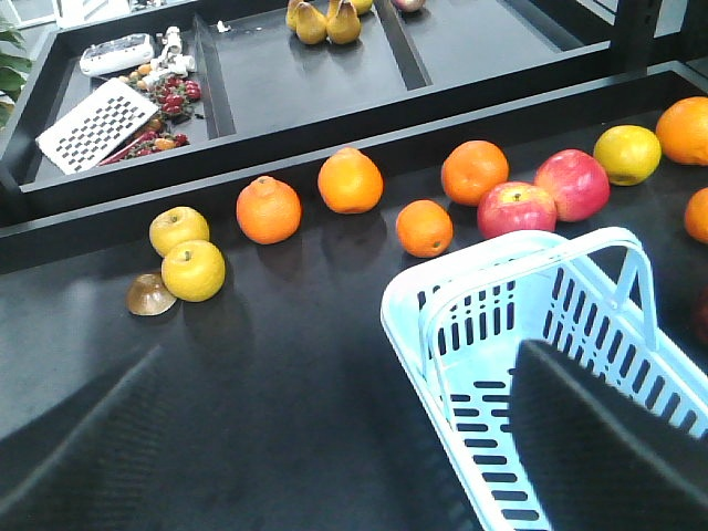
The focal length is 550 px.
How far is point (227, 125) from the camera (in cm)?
103.8
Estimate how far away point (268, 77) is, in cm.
116.8
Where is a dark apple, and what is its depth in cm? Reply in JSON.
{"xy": [514, 205], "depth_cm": 66.1}
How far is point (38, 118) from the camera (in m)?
1.125
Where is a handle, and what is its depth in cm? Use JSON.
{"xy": [611, 237], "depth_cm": 38.6}
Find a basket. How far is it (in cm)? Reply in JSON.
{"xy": [502, 301], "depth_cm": 57.8}
